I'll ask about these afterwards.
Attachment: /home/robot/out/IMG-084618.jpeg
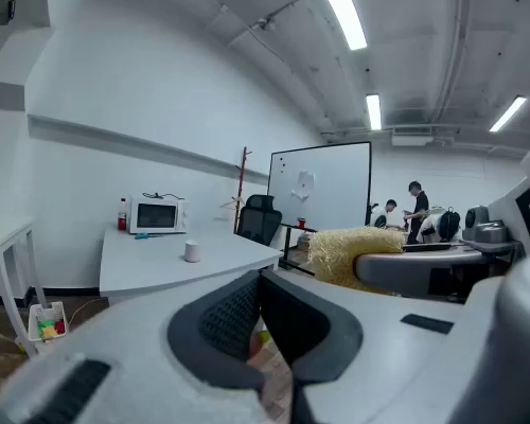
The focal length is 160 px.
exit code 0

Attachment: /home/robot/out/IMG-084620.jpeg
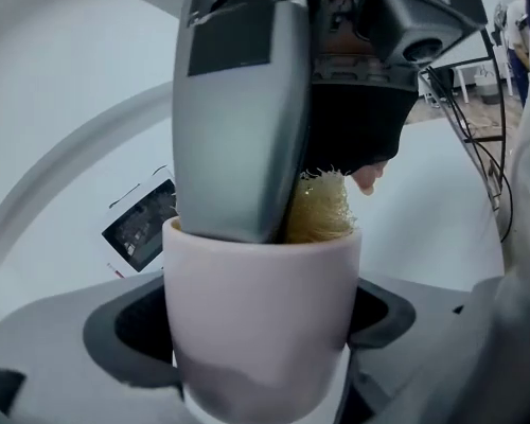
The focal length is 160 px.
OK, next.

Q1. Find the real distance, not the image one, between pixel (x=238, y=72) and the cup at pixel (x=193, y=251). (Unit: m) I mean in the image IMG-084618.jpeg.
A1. 2.19

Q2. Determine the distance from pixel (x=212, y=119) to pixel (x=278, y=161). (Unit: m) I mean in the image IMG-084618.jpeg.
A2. 0.91

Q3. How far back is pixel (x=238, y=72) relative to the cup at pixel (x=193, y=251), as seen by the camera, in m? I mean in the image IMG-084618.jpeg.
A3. 0.90

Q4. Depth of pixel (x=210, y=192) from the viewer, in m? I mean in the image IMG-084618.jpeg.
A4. 1.79

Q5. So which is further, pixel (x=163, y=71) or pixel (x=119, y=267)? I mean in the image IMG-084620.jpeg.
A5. pixel (x=163, y=71)

